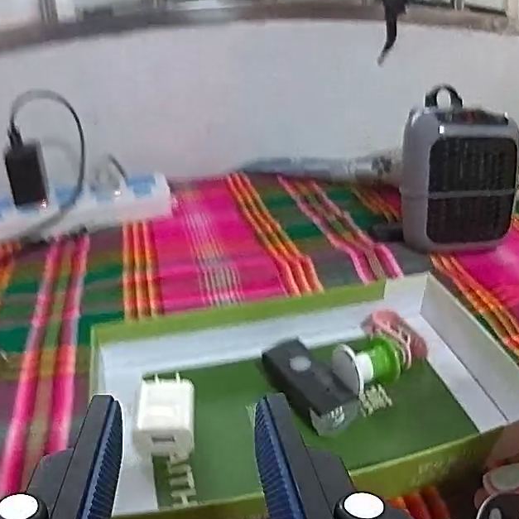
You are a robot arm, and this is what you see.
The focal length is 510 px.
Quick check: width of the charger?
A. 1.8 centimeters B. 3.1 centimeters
B
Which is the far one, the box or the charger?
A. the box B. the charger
B
